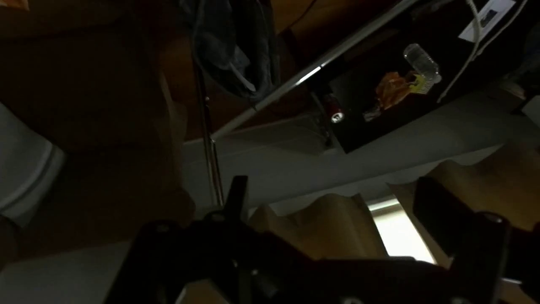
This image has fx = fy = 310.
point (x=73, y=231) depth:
116.2 centimeters
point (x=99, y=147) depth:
117.5 centimeters
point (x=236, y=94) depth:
78.5 centimeters
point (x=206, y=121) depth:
75.9 centimeters
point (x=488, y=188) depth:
141.0 centimeters
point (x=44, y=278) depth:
132.1 centimeters
